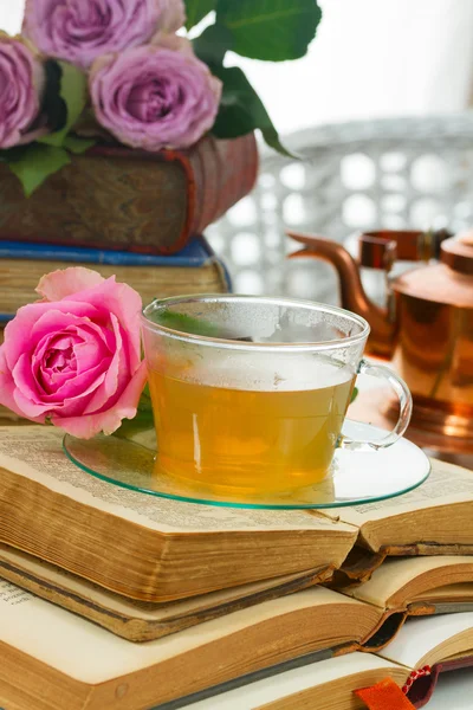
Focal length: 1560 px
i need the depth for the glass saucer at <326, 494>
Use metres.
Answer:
Looks like 0.634 metres.
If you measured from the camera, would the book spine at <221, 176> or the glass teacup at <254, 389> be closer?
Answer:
The nearer one is the glass teacup.
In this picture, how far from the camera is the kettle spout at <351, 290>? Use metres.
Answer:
Estimated at 0.878 metres.
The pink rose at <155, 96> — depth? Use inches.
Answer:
Around 32.0 inches.
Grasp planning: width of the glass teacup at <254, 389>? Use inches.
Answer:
Roughly 4.2 inches.
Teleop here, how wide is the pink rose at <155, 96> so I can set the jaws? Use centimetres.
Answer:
That'd be about 6.7 centimetres.
